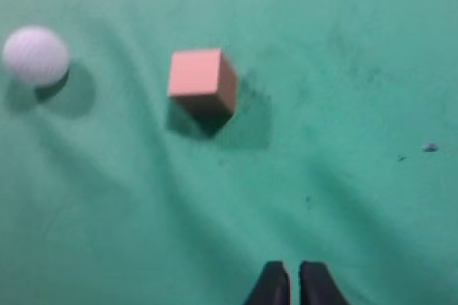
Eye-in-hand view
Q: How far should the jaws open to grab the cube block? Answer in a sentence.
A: I'd say 4.1 centimeters.
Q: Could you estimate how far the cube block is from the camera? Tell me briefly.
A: Maybe 28.2 centimeters.
